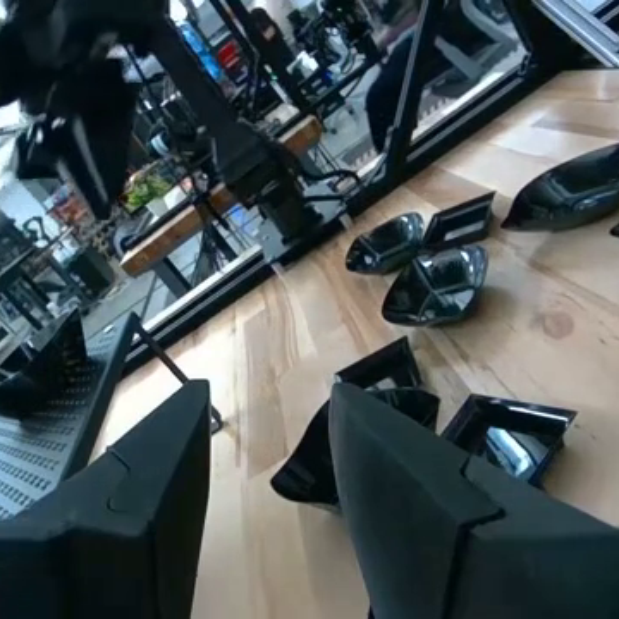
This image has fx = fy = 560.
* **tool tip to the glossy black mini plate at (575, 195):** 15.5 inches
